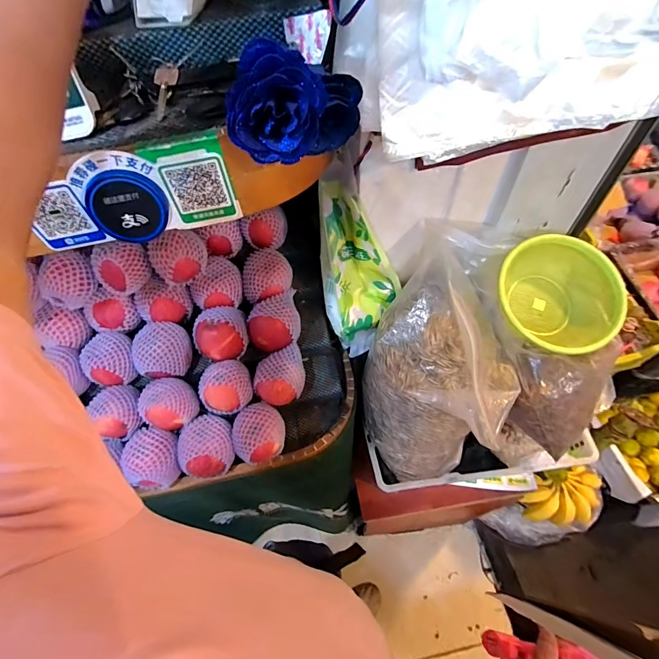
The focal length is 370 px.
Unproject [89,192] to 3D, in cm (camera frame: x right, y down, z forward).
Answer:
(-24.7, -14.0, 37.7)

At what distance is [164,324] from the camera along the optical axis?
0.685m

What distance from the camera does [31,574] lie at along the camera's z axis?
0.558 feet

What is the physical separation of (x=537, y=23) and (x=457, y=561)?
61.28 inches

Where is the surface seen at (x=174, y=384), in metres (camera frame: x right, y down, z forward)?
(-0.281, 0.100, 0.662)

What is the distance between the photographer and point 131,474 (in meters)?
0.631

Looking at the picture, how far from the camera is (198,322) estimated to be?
67.6cm

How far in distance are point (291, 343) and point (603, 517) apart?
4.249 feet

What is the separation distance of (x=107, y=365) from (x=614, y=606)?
162.2 centimetres

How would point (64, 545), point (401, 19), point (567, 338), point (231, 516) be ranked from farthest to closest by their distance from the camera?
point (231, 516) → point (567, 338) → point (401, 19) → point (64, 545)

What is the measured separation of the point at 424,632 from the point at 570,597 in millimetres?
492

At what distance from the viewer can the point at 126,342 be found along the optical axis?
0.686m

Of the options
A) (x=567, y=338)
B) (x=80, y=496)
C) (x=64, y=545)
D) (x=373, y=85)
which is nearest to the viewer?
(x=64, y=545)

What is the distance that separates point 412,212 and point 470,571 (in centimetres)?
133.9

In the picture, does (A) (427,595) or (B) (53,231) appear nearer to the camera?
(B) (53,231)

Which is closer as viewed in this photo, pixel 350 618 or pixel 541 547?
pixel 350 618

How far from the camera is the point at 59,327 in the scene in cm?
65.9

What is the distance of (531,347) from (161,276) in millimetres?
681

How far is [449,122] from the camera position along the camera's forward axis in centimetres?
41.0

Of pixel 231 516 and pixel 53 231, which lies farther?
pixel 231 516

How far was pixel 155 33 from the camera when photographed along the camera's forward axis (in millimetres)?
415

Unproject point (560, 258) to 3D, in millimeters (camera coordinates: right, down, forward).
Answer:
(453, -139, 750)

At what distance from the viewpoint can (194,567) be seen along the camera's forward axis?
0.927ft
